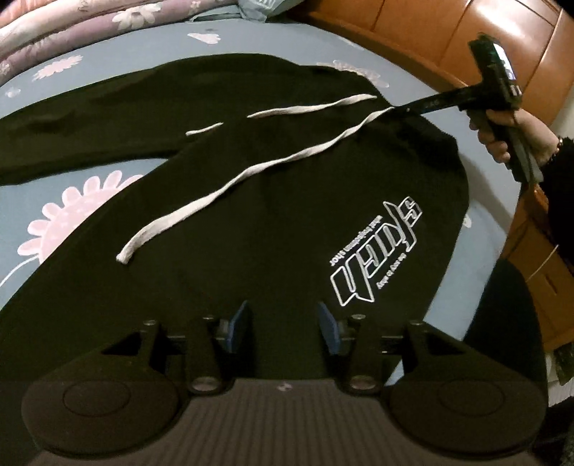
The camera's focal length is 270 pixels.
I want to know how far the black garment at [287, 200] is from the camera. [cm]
22.9 centimetres.
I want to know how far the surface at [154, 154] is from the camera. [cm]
24.0 centimetres.
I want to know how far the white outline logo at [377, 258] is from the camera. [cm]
20.9 centimetres.
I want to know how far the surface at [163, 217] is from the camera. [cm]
19.1 centimetres.
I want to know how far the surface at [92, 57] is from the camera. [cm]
39.8 centimetres.
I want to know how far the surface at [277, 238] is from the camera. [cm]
20.7 centimetres.
